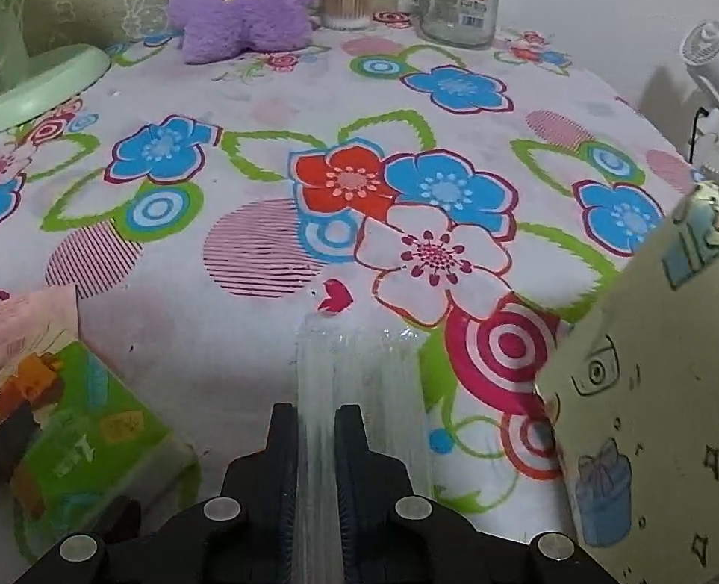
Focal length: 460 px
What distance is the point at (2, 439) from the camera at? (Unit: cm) 10.3
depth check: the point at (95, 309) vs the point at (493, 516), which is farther point at (95, 309)
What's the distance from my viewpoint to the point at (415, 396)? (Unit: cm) 14.4
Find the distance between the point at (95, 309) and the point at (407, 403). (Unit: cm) 13.7
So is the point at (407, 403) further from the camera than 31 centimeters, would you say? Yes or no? no
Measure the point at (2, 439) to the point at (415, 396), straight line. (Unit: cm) 13.2
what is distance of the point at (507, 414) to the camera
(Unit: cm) 15.3
